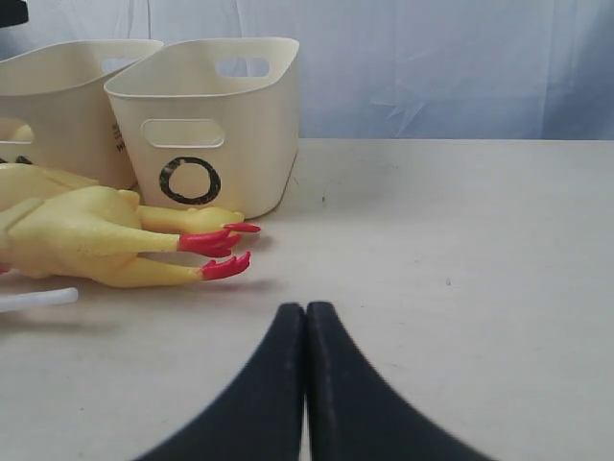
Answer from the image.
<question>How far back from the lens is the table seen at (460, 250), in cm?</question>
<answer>approximately 45.7 cm</answer>
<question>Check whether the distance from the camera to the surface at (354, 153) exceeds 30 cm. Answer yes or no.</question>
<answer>yes</answer>
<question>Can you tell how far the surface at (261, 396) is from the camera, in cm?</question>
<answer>approximately 7.6 cm</answer>
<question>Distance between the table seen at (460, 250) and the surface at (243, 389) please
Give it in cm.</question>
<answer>approximately 41.1 cm</answer>
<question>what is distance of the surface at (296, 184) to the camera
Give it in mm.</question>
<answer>approximately 591 mm</answer>
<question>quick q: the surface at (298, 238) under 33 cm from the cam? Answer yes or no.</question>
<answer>no</answer>
